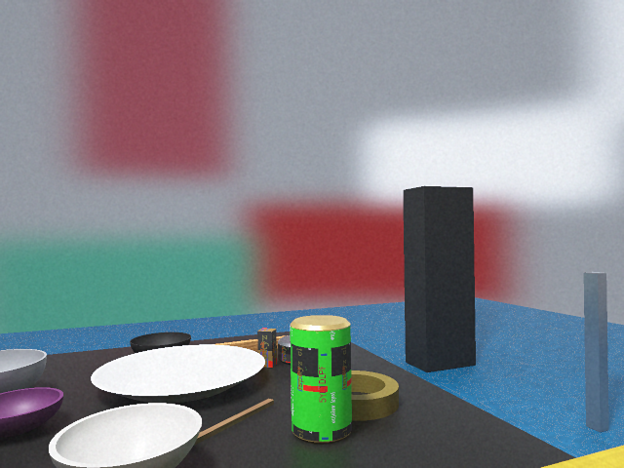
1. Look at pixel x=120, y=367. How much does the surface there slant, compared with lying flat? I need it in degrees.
31 degrees
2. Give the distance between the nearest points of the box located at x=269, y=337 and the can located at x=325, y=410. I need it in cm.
21cm
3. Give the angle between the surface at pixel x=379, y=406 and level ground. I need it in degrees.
90 degrees
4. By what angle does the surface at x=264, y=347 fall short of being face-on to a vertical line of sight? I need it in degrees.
90 degrees
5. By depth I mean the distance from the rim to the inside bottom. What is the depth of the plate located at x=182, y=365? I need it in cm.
2cm
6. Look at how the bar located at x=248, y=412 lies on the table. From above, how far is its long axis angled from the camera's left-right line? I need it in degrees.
56 degrees
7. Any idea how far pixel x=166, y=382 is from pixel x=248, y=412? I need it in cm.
18cm
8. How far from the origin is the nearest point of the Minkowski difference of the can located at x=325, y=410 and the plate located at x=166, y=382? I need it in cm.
10cm
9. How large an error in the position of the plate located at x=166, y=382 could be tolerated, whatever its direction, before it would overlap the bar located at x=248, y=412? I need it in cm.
4cm
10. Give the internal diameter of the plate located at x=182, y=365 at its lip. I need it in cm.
23cm
